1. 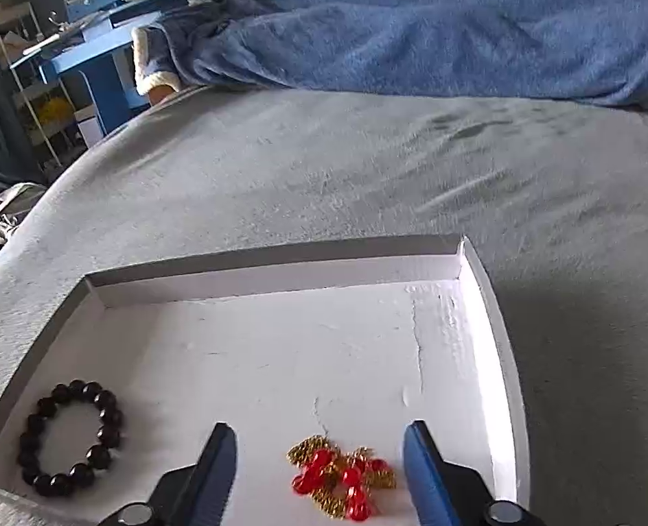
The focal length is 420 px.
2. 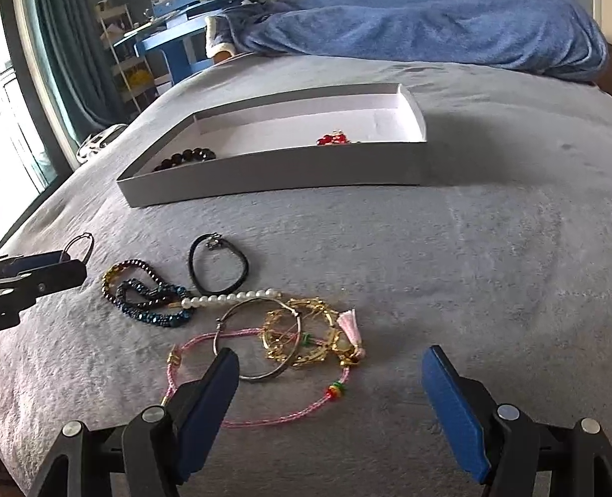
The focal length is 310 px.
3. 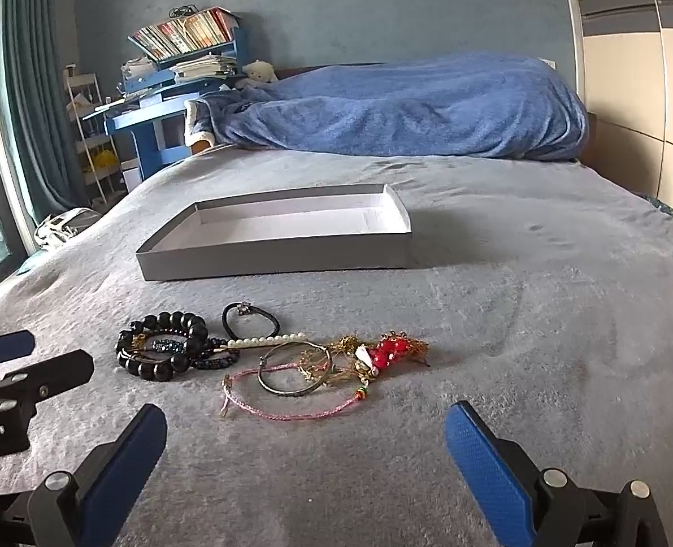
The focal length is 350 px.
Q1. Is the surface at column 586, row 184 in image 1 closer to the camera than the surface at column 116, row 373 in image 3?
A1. No.

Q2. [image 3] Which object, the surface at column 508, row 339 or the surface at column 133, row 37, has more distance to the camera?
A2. The surface at column 133, row 37.

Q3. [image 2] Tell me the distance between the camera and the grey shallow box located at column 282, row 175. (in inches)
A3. ~9.4 in.

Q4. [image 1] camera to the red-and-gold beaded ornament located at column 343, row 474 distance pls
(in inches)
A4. ~6.1 in.

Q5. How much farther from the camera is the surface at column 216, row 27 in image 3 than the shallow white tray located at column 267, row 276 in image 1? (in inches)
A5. 45.4 in.

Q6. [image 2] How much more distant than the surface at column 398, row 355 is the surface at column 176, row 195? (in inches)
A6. ~5.5 in.

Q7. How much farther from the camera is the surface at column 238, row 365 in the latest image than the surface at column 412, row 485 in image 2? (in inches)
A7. 5.7 in.

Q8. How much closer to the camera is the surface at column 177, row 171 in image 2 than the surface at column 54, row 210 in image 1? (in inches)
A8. 10.6 in.

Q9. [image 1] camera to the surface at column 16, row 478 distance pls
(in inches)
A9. ~7.4 in.

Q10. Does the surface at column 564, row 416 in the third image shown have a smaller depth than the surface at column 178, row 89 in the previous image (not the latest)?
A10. Yes.

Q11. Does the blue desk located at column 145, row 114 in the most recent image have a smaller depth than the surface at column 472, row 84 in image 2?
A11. No.

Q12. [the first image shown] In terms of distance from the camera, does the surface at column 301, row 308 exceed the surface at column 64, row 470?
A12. Yes.

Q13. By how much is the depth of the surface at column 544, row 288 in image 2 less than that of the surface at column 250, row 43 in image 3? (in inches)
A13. 58.4 in.

